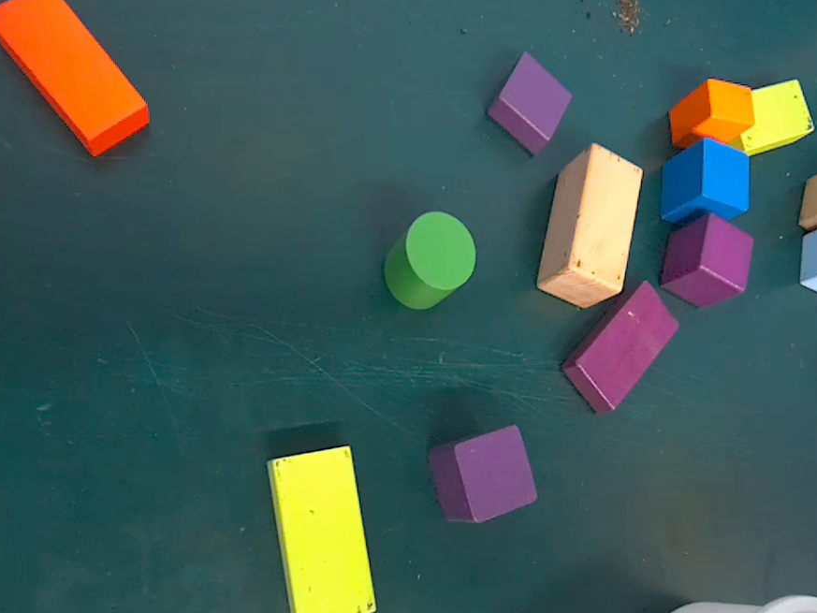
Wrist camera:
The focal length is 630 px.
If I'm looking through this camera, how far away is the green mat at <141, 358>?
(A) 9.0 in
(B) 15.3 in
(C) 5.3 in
(A) 9.0 in

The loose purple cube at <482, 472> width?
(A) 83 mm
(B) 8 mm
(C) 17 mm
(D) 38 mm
(D) 38 mm

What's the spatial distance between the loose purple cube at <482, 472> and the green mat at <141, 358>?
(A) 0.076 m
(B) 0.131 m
(B) 0.131 m

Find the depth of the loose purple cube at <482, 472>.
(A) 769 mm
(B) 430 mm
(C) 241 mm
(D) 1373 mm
(C) 241 mm

